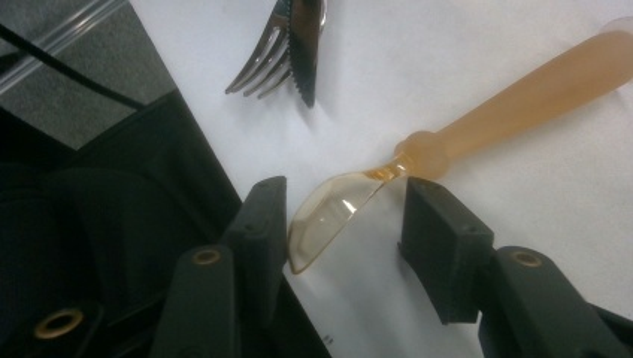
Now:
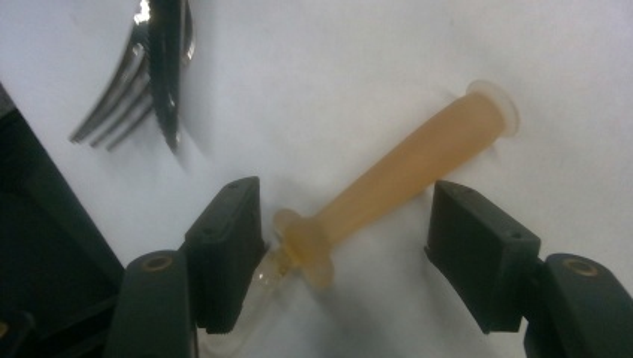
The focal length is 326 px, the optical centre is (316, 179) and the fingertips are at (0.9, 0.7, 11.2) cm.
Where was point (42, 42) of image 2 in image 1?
[198, 27]
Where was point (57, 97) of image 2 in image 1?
[205, 69]
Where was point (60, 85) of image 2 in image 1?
[209, 60]
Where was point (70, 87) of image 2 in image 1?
[217, 61]
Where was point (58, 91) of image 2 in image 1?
[207, 64]
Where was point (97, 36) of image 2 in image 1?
[241, 23]
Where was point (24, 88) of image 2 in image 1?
[180, 62]
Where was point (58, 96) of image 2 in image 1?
[207, 68]
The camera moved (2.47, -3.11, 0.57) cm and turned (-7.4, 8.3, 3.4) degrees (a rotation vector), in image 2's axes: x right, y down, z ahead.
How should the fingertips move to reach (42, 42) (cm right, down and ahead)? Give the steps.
Same point in image 1: (198, 27)
Lens distortion: small
Without the rotation = (198, 27) rotated by (7.4, -8.3, -3.4) degrees = (118, -31)
Disparity in x = 118 - 42 = 76 px
Pixels from centre = 118 - 316 = -198 px
Depth = (focal length · move right - pixels from centre · move ahead) / disparity = (326 · 2.47 - (-198) · 0.57) / 76 = (805.22 - (-112.86)) / 76 = 918.08 / 76 = 12.1 cm
Right of the camera = (x - centre x) · depth / focal length = (42 - 316) · 12.1 / 326 = -10.2 cm
Down from the camera = (y - centre y) · depth / focal length = (42 - 179) · 12.1 / 326 = -5.1 cm
Offset = (right, down, depth) - fingertips = (-10.2, -5.1, 12.1) - (0.9, 0.7, 11.2) = (-11.1, -5.8, 0.9) cm
Would the fingertips close on that exact spot? no
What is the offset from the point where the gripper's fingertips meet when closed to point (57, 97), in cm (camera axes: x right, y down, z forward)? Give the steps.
Same point in image 1: (205, 69)
Lens distortion: small
Without the rotation = (205, 69) rotated by (7.4, -8.3, -3.4) degrees = (132, 20)
Disparity in y = 20 - 97 = -77 px
Pixels from centre = 20 - 179 = -159 px
Depth = (focal length · move down - pixels from centre · move ahead) / disparity = (326 · (-3.11) - (-159) · 0.57) / (-77) = (-1013.86 - (-90.63)) / (-77) = -923.23 / (-77) = 12.0 cm
Right of the camera = (x - centre x) · depth / focal length = (57 - 316) · 12.0 / 326 = -9.5 cm
Down from the camera = (y - centre y) · depth / focal length = (97 - 179) · 12.0 / 326 = -3.0 cm
Offset = (right, down, depth) - fingertips = (-9.5, -3.0, 12.0) - (0.9, 0.7, 11.2) = (-10.4, -3.7, 0.8) cm
Would the fingertips close on that exact spot? no
